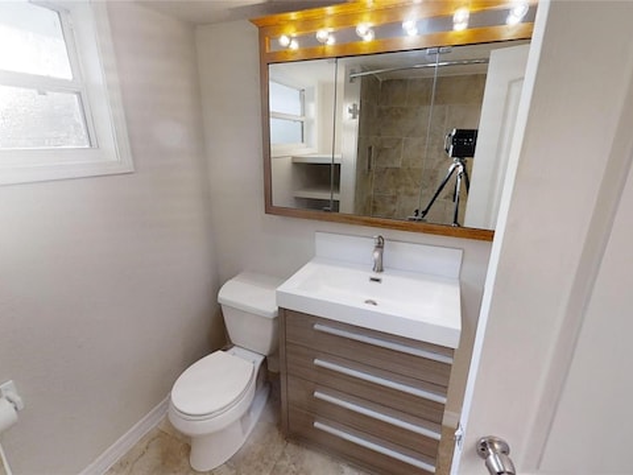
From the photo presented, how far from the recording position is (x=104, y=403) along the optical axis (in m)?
1.36

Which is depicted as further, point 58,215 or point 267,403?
point 267,403

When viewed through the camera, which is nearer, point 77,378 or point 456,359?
point 77,378

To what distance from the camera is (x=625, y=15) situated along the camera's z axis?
340 mm

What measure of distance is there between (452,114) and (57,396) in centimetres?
194

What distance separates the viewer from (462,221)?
1332mm

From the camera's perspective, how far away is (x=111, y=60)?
3.98 feet

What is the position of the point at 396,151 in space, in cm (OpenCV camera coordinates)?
(36, -39, 140)

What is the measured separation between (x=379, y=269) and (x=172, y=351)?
1206 mm

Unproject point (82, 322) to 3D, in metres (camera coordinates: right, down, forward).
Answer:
(-0.96, 0.35, 1.23)

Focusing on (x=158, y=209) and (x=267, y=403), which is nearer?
(x=158, y=209)

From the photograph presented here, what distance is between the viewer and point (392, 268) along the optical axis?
5.01 feet

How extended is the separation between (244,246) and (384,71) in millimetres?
1171

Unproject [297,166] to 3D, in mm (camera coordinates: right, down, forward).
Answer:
(-101, -365, 1584)

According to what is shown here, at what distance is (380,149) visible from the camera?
4.67 feet

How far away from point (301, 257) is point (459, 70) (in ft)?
3.69

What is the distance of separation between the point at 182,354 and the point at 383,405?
115cm

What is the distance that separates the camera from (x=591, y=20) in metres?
0.35

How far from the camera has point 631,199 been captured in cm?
39

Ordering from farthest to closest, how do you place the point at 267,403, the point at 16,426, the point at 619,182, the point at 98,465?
1. the point at 267,403
2. the point at 98,465
3. the point at 16,426
4. the point at 619,182

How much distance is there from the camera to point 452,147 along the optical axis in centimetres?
130

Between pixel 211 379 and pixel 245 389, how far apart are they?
172 mm

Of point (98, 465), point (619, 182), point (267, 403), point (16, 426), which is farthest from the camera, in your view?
point (267, 403)
